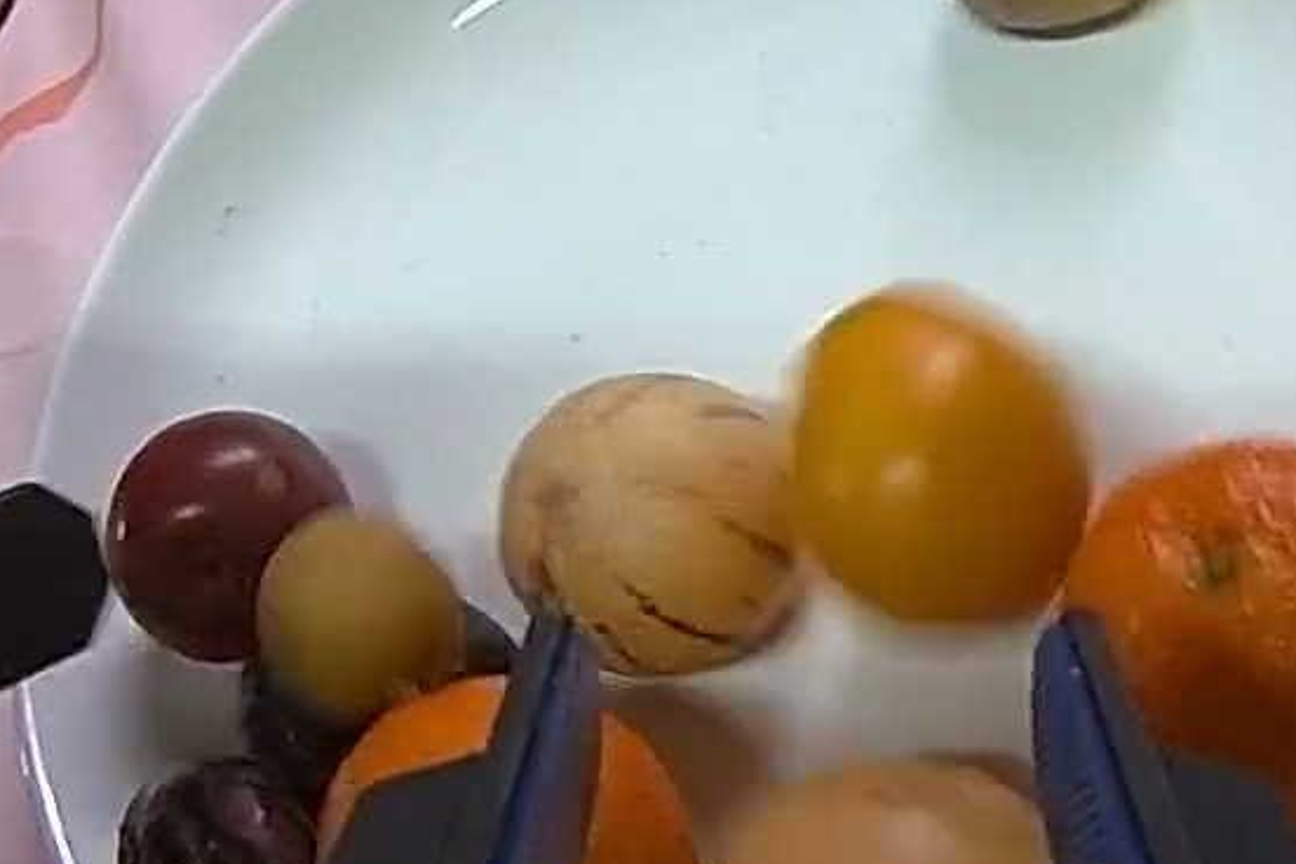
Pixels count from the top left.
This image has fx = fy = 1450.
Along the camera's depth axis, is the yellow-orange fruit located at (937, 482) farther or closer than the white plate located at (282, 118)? closer
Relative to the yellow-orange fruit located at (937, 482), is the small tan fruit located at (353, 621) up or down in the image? down
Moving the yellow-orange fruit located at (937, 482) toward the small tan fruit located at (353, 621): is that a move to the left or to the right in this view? left
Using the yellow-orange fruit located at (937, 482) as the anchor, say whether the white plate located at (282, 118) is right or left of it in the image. left
